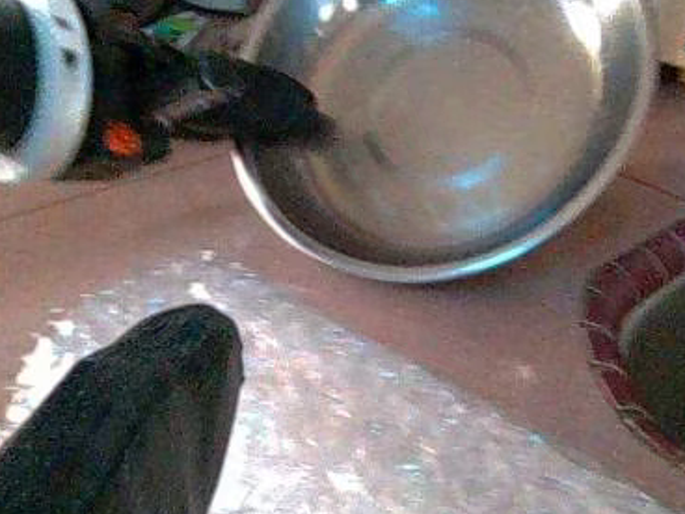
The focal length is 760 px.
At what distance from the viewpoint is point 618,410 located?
21.8 cm

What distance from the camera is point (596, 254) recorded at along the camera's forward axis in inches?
11.49

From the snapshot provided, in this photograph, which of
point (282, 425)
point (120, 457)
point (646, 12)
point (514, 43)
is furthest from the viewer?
point (514, 43)

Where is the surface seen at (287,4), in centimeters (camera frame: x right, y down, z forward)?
(-2.3, -10.7, 32.6)

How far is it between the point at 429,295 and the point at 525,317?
36 millimetres

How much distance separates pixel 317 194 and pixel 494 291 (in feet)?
0.273

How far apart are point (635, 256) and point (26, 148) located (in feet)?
0.727

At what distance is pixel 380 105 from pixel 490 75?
1.87 inches

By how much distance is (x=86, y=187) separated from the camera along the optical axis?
35.7 cm

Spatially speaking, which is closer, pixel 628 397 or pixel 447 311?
pixel 628 397

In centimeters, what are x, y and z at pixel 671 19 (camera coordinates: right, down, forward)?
(18.2, -13.2, 40.7)

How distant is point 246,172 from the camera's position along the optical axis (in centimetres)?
28.9

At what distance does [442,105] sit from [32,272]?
0.173 m

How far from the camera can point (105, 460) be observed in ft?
0.215

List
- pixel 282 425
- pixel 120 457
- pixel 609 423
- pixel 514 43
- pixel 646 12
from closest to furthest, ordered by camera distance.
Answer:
pixel 120 457 → pixel 282 425 → pixel 609 423 → pixel 646 12 → pixel 514 43

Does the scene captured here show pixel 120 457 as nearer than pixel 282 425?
Yes

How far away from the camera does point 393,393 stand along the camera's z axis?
0.603 ft

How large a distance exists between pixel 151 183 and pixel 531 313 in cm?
19.0

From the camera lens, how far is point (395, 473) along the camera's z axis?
168 millimetres

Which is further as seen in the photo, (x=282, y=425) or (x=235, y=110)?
(x=235, y=110)

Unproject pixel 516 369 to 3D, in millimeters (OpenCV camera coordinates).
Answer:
(56, 36, 236)

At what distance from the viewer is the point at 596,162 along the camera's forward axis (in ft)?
0.840

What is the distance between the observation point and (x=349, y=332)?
255 millimetres
